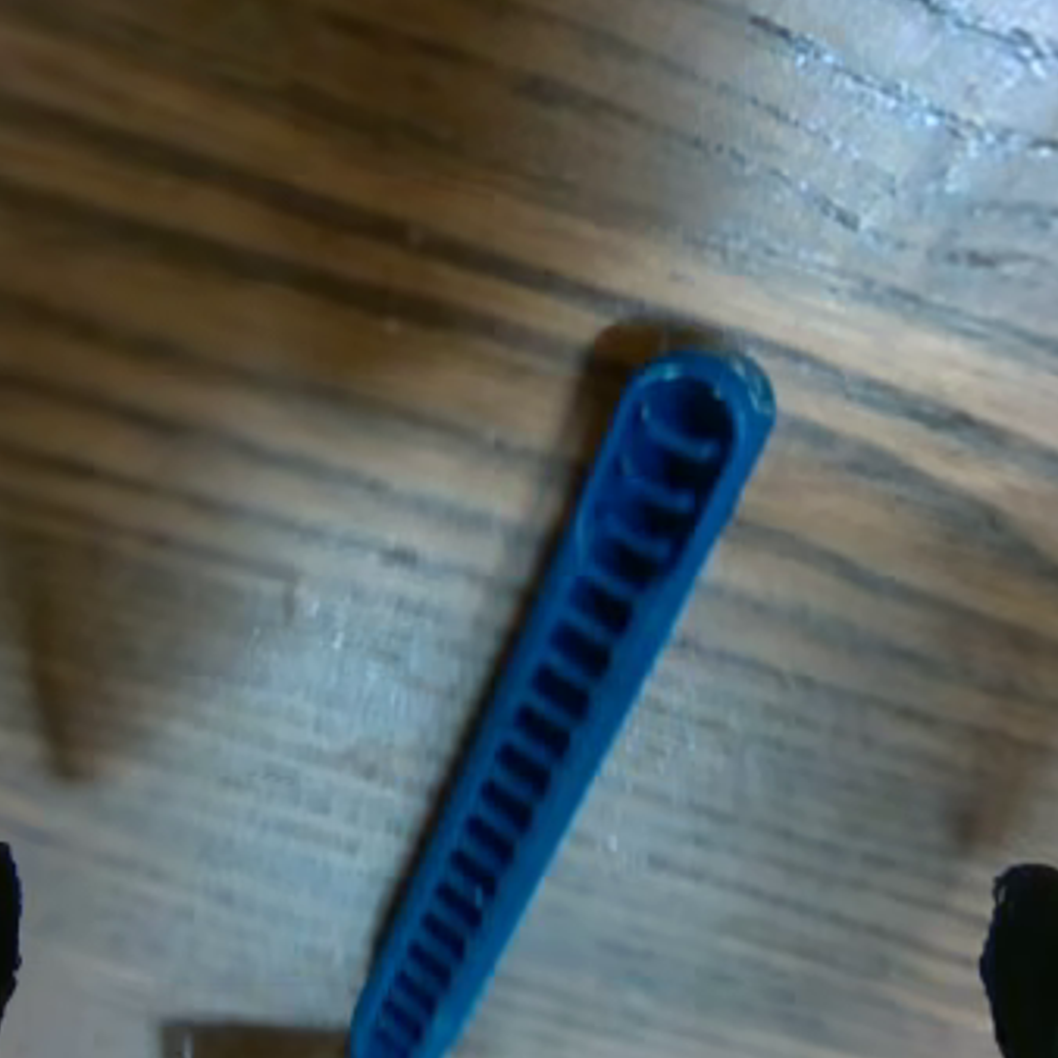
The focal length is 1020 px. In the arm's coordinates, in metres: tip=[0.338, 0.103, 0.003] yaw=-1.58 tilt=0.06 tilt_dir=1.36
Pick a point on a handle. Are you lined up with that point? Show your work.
Handle: at (574, 696)
Where the gripper would land: (491, 865)
Error right in the picture ~ 0.007 m
Error up in the picture ~ 0.019 m
Picture right, in the arm's axes = (cos(yaw), sin(yaw)) = (cos(-1.58), sin(-1.58)) = (-0.009, -1.000)
Picture up, in the arm's axes = (-sin(yaw), cos(yaw)) = (1.000, -0.009)
Move = error right * picture right + error up * picture up = 0.007 * (-0.009, -1.000) + 0.019 * (1.000, -0.009) = (0.019, -0.007) m
New position = tip + move = (0.338, 0.103) + (0.019, -0.007) = (0.357, 0.096) m
Length of the move = sqrt(0.019**2 + (-0.007)**2) = 0.02025 m
Lined up (within 0.02 m)? 0.02025 >= 0.02, so no
